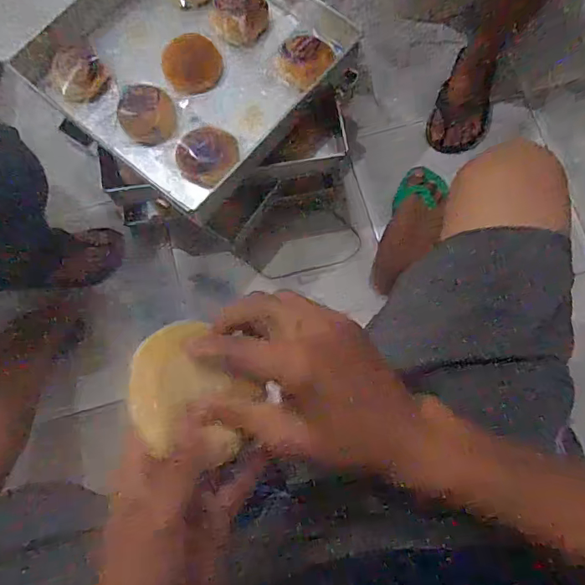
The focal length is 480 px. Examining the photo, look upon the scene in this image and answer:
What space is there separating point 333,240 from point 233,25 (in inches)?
16.18

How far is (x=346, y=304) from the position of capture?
96.1 centimetres

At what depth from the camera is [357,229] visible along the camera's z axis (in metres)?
0.94

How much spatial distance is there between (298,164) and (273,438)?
25.66 inches

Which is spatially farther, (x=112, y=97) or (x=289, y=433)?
(x=112, y=97)

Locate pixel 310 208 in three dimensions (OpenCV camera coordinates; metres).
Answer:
(0.034, -0.160, 0.914)

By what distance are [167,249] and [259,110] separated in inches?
12.93

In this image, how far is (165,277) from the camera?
93.1 centimetres

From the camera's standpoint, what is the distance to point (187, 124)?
2.478 ft

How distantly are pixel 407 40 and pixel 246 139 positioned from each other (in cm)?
45.0

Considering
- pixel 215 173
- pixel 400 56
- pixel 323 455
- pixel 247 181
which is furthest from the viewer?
pixel 400 56

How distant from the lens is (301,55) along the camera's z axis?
2.481ft

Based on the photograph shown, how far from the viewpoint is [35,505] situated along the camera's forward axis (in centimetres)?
60.6

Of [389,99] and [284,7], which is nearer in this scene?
[284,7]

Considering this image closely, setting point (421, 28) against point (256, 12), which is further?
point (421, 28)

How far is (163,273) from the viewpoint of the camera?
932mm

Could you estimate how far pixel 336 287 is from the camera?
37.73 inches

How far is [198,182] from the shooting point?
73.6cm

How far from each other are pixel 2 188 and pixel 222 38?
1.488ft

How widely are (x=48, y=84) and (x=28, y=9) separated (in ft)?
1.62

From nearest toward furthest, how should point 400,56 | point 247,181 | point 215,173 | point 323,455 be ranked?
point 323,455 < point 215,173 < point 247,181 < point 400,56

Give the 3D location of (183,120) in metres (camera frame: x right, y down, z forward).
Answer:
(-0.172, -0.272, 0.756)

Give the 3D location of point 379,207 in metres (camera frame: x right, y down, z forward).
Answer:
(0.174, -0.171, 0.956)
